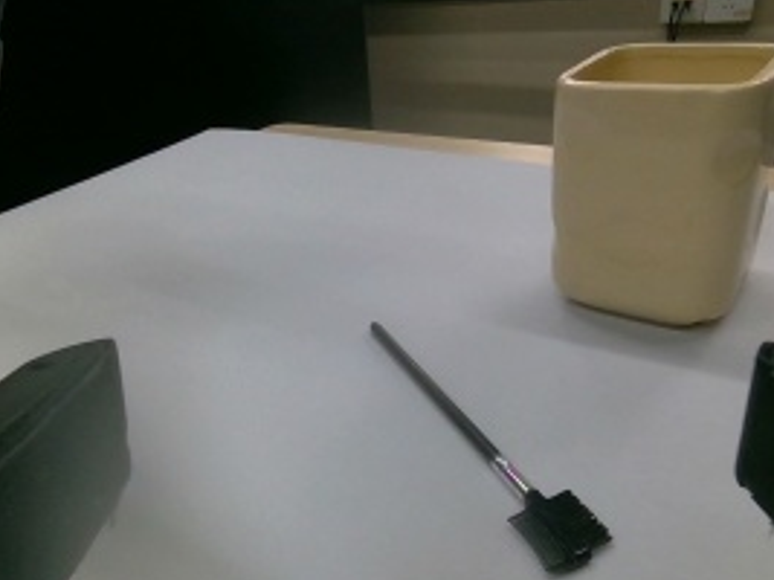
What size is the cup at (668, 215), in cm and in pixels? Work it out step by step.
Actual size ≈ 13.4 cm
Opposite edges: (665, 323), (673, 45)
Size in the image = √((673 - 665)² + (323 - 45)²) = 278 px
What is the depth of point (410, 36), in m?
1.677
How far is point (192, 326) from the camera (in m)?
0.351
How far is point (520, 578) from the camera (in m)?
0.194
